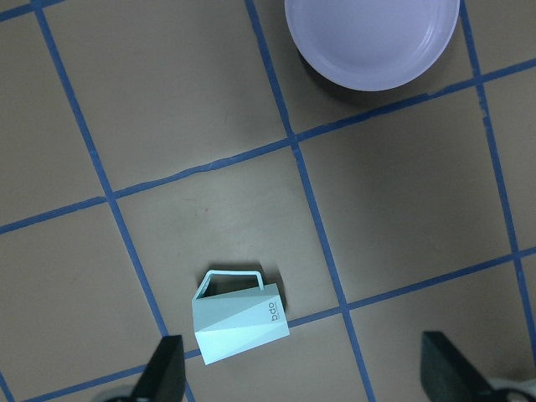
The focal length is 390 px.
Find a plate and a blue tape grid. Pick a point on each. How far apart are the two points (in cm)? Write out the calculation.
Plate: pixel (369, 45), depth ≈ 46.7 cm
Blue tape grid: pixel (293, 140), depth ≈ 49.0 cm
Gap across the image ≈ 14.3 cm
Depth gap = 49.0 − 46.7 = 2.3 cm
Straight-line distance = √(gap across the image² + depth gap²) = √(14.3² + 2.3²) = 14.5 cm
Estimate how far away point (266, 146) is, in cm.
49.0
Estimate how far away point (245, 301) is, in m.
0.467
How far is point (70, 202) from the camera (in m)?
0.494
